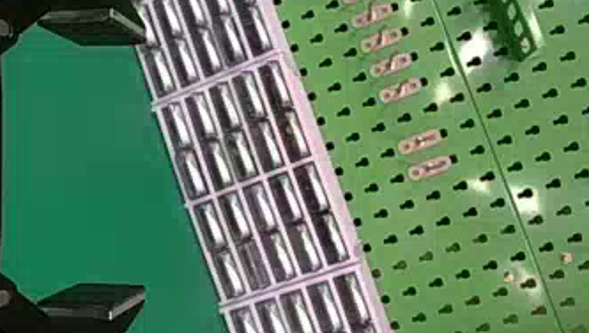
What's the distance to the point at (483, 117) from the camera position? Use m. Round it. 0.65m
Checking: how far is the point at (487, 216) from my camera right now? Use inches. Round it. 26in
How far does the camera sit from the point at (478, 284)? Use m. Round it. 0.65m
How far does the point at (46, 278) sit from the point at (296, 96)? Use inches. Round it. 16in
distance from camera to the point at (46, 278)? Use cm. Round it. 37cm
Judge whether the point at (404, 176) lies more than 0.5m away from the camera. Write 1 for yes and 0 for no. 1
